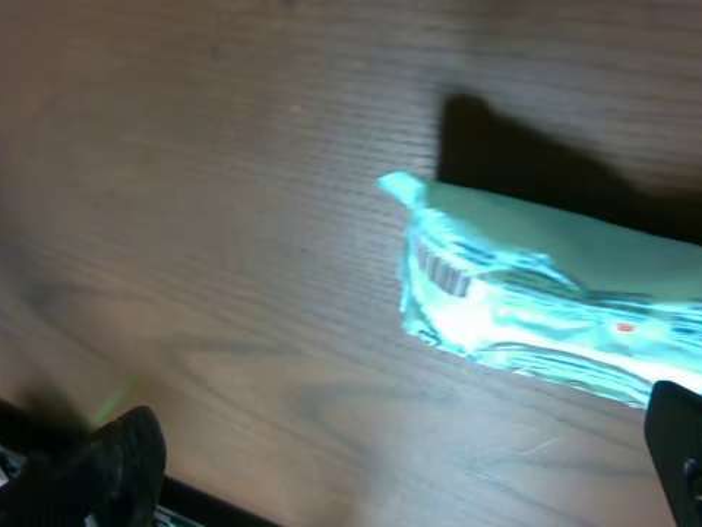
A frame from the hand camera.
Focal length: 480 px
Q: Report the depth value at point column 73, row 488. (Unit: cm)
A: 7.4 centimetres.
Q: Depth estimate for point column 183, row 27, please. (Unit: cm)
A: 18.2 centimetres.
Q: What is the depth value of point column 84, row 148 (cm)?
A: 24.1 centimetres.
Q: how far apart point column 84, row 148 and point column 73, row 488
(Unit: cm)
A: 20.8 centimetres.
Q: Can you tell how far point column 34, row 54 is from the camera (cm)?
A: 22.2 centimetres.
